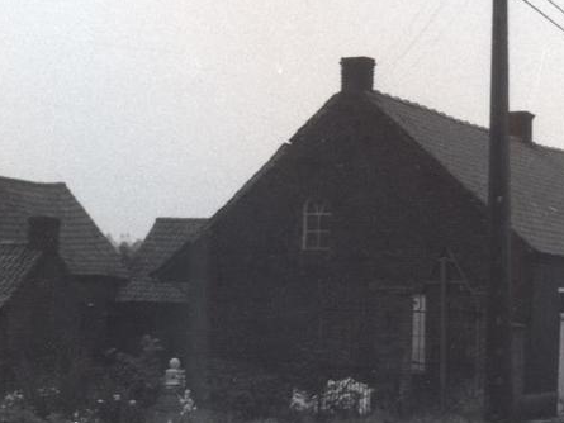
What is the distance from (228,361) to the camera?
32791 mm

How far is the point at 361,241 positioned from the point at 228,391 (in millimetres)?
4852

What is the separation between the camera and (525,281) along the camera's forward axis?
2906 centimetres

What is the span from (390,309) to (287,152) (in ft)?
16.1

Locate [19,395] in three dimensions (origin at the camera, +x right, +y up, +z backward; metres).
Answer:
(-6.41, -4.51, -31.35)

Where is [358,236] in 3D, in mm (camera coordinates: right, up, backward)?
(1837, -600, -31639)

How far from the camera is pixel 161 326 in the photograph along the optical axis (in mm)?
46559

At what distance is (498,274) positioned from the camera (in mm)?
23784

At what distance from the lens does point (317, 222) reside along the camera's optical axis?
107 feet

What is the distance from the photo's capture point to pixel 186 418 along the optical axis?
2404 cm

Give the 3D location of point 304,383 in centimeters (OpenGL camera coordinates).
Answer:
(53, -398, -3016)

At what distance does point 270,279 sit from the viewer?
32.6 m

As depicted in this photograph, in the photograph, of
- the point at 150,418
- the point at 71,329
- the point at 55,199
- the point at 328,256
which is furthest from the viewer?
the point at 55,199

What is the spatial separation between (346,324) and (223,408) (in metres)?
4.08

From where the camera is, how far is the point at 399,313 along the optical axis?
30790 millimetres

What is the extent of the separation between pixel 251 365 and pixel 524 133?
13817 mm

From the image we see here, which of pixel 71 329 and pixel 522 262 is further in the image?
pixel 71 329

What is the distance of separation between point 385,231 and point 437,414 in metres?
6.83

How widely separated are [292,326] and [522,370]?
6261mm

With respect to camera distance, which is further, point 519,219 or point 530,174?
point 530,174

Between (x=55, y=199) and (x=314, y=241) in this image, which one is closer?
(x=314, y=241)

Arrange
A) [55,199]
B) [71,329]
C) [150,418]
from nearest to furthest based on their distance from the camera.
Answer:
[150,418] < [71,329] < [55,199]

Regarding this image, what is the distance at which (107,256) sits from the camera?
161 feet
